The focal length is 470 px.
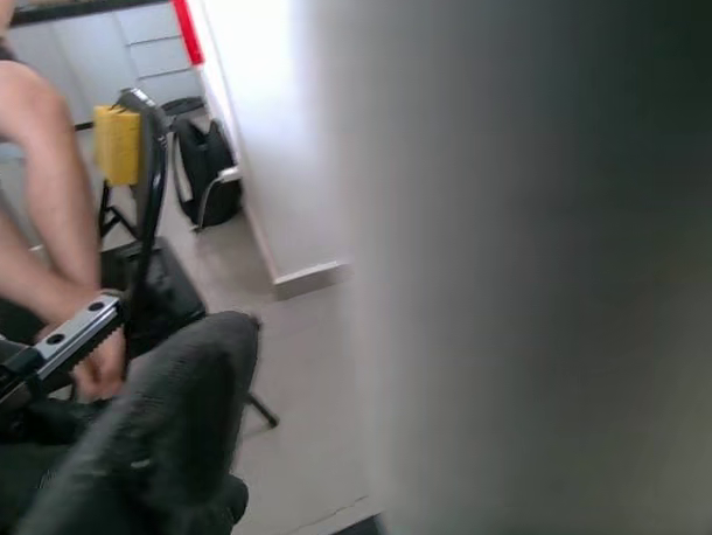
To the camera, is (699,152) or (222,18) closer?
(699,152)

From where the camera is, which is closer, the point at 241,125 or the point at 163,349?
the point at 163,349

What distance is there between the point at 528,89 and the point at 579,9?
0.01 m

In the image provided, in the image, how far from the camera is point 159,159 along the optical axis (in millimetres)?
751

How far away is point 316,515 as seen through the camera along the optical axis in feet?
2.72

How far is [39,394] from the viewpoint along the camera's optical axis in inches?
6.70

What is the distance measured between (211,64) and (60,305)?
1.828ft

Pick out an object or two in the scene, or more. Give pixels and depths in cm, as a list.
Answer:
- chair (152,174): 74.8 cm
- seated person (69,206): 81.1 cm

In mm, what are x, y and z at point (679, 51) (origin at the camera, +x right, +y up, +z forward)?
(58, 38, 83)

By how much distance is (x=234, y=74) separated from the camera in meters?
0.99

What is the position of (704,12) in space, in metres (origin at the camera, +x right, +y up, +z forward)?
(0.060, 0.044, 0.080)

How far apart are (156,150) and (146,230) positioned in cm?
13.2

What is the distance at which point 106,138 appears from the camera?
778 mm

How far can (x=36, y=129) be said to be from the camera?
2.646 ft

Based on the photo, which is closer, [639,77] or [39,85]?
[639,77]

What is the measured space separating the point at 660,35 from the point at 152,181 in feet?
2.54

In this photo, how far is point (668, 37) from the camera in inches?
3.23

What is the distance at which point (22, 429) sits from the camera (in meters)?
0.17
